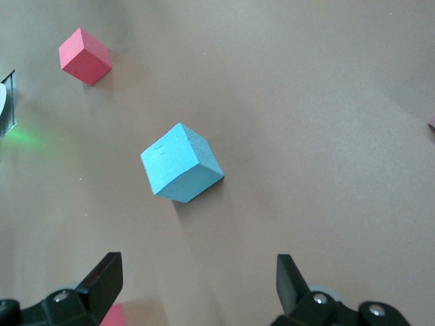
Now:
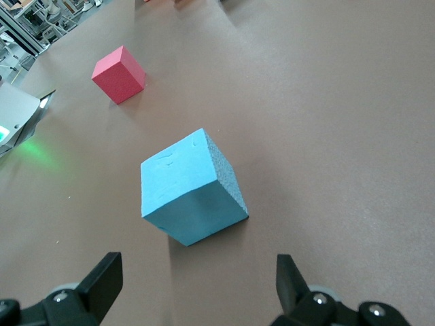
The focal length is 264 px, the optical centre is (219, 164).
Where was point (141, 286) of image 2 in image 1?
[161, 233]
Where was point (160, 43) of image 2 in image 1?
[112, 10]
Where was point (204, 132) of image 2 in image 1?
[182, 126]
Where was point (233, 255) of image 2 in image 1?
[218, 204]
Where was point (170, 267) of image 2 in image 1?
[178, 218]
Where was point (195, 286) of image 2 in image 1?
[197, 227]
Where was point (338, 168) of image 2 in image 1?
[279, 134]
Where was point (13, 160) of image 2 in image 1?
[8, 151]
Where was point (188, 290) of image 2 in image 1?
[193, 230]
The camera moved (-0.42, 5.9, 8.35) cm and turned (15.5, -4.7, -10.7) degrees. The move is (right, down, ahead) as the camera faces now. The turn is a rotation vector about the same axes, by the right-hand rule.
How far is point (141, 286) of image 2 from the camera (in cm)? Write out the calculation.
Same point in image 1: (161, 233)
Lens distortion: small
Corrected for the turn = (161, 233) rotated by (-15.5, 4.7, 10.7) degrees = (158, 303)
Disparity in x = 158 - 141 = 17 px
Pixels from centre = 158 - 219 = -61 px
Depth = (focal length · move right - pixels from centre · move ahead) / disparity = (264 · (-0.42) - (-61) · 8.35) / 17 = (-110.88 - (-509.35)) / 17 = 398.47 / 17 = 23.4 cm
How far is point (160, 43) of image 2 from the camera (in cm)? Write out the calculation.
Same point in image 1: (112, 10)
Lens distortion: small
Corrected for the turn = (112, 10) rotated by (-15.5, 4.7, 10.7) degrees = (167, 84)
Disparity in y = 84 - 43 = 41 px
Pixels from centre = 84 - 164 = -80 px
Depth = (focal length · move down - pixels from centre · move ahead) / disparity = (264 · 5.9 - (-80) · 8.35) / 41 = (1557.6 - (-668)) / 41 = 2225.6 / 41 = 54.3 cm
